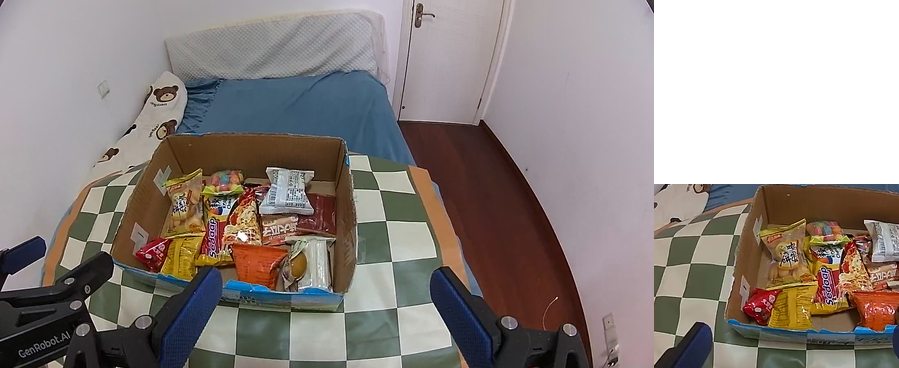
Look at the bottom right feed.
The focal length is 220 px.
### Give the 3D distance separating the bear-print pillow at pixel <681, 184> and the white wrapped bar at pixel <888, 240>. A rough figure will do.
1198 mm

### Can you estimate how wide the small red packet at pixel <760, 306> actually is? A rough figure will do.
40 mm

